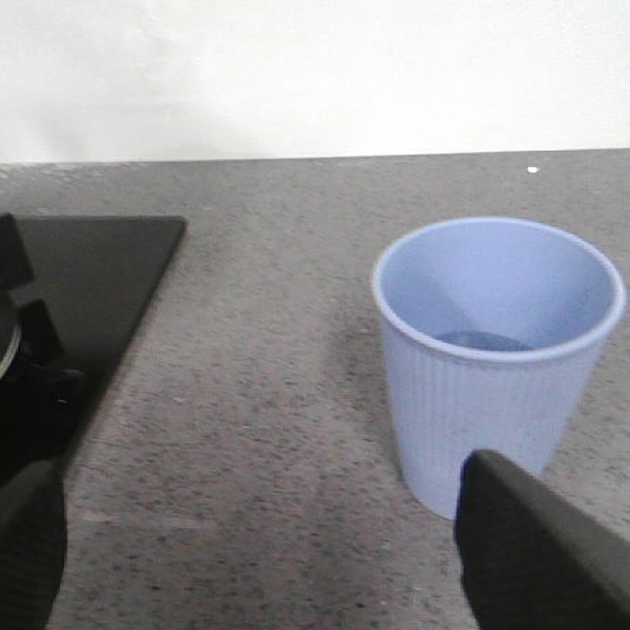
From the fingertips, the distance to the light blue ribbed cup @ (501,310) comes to 19.6 centimetres.
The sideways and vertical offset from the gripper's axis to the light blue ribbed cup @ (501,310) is 9.6 centimetres to the right and 2.5 centimetres down.
